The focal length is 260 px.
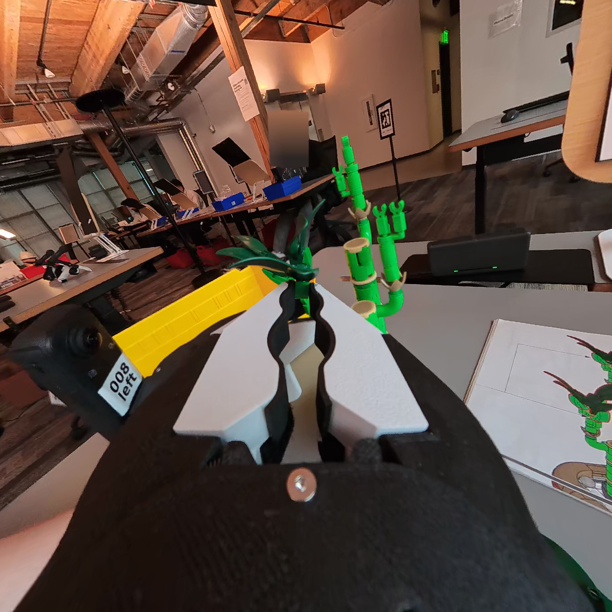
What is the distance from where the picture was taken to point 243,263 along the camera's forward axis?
13.5 cm

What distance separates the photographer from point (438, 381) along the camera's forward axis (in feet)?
0.252

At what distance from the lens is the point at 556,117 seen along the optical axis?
1.040 m

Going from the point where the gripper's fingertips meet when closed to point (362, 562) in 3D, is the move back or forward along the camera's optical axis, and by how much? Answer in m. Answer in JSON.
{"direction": "back", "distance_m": 0.112}

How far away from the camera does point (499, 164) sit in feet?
11.385

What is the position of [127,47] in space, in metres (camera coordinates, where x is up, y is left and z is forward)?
(4.046, 2.785, 4.016)

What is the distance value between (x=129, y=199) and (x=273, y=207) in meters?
3.092

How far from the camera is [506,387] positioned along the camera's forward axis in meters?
0.244

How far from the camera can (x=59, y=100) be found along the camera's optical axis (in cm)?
453.6

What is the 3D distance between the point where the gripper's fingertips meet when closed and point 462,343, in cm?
24.9

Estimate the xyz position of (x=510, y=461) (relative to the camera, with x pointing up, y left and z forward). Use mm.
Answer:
(-119, -157, 197)

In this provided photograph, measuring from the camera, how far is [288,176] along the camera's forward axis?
2121 millimetres

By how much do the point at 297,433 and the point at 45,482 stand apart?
0.346 metres

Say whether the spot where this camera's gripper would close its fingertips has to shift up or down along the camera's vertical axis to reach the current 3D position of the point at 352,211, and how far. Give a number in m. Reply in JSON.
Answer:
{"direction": "up", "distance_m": 0.048}

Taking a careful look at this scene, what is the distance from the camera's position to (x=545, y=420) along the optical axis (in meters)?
0.212

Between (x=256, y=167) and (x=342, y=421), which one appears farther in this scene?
(x=256, y=167)

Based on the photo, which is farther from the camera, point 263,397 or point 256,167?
point 256,167

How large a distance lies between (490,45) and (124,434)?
15.647 feet

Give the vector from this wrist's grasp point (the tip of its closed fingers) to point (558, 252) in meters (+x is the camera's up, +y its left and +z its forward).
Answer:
(0.067, -0.381, 0.233)

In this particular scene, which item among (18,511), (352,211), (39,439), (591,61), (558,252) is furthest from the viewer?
(39,439)

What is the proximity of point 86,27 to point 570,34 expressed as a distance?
594.1 centimetres

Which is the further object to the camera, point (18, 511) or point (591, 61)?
point (18, 511)

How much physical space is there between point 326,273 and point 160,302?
10.322 ft

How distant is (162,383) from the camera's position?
0.249ft

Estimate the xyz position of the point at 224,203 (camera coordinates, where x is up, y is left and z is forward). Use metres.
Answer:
(1.051, 0.841, 2.642)

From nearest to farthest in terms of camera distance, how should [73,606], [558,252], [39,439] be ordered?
[73,606], [558,252], [39,439]

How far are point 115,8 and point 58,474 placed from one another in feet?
17.265
